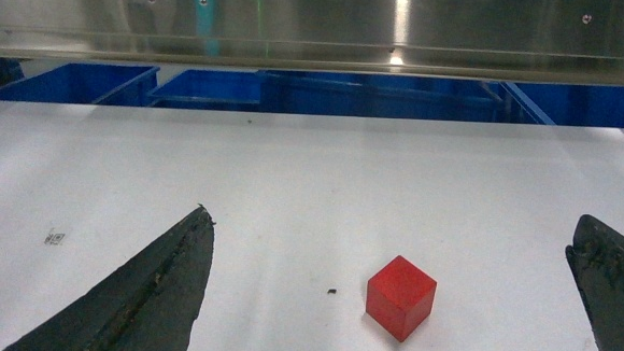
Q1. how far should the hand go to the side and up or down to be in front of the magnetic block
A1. Right 20 mm, down 179 mm.

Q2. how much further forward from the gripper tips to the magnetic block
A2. 119 mm.

